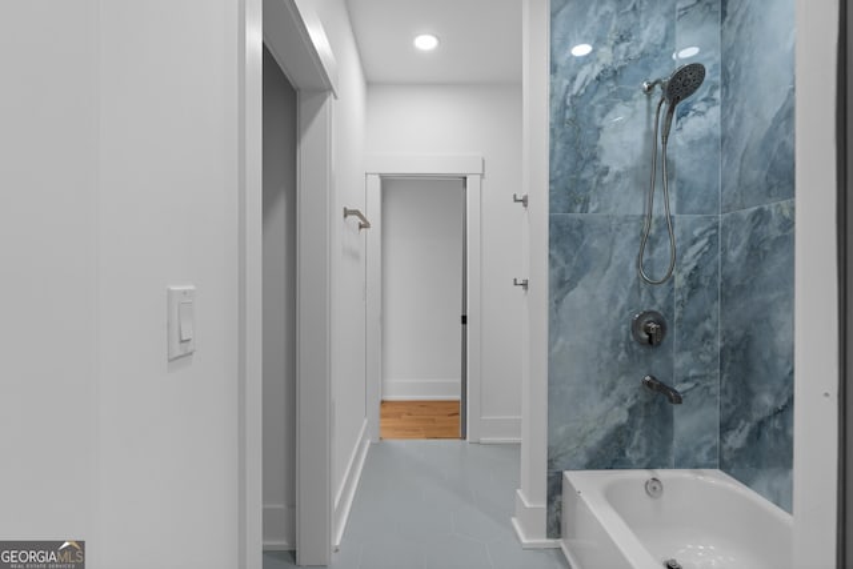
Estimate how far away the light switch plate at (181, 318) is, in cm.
70.2
